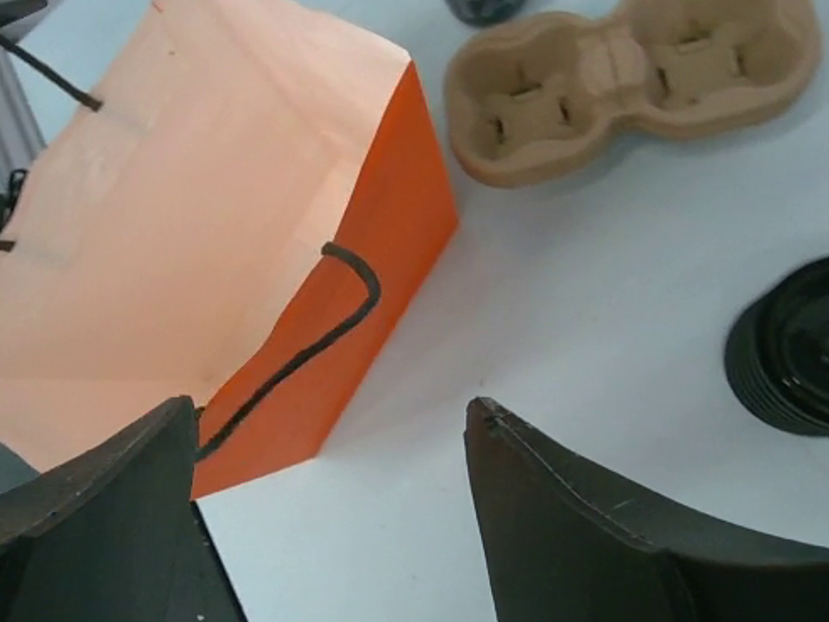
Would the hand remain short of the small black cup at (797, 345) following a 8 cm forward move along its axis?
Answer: yes
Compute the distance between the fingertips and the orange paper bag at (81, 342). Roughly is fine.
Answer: roughly 31 cm
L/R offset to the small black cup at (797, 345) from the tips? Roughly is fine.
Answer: right: 24 cm
